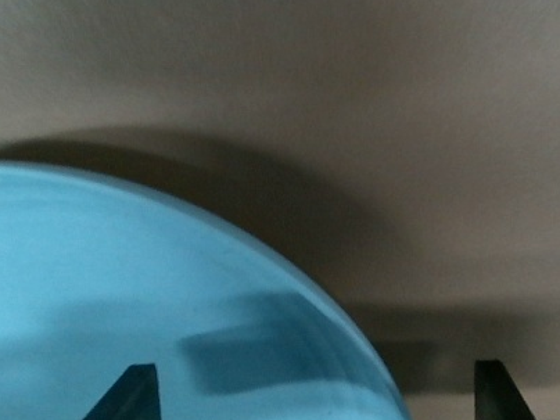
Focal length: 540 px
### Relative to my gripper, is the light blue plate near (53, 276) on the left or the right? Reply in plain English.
The light blue plate near (53, 276) is positioned to the gripper's left.

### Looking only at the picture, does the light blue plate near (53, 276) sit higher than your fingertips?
Yes.

